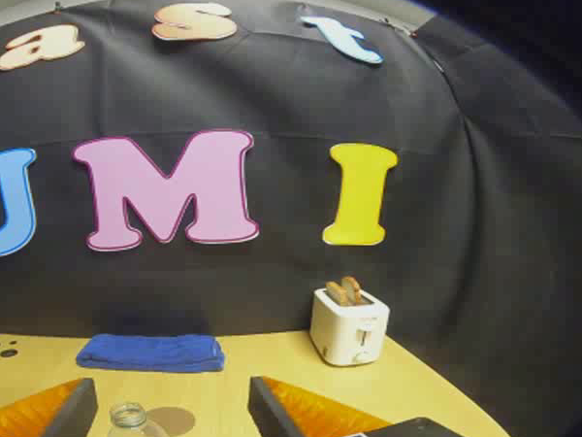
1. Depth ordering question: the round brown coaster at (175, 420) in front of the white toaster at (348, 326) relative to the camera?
yes
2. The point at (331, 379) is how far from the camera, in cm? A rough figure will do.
approximately 55cm
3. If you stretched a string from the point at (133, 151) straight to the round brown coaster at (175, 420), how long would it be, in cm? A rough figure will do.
approximately 59cm
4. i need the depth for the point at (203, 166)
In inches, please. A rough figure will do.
approximately 22in
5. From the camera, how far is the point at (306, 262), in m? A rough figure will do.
approximately 0.71m
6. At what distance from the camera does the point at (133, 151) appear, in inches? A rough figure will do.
approximately 20in
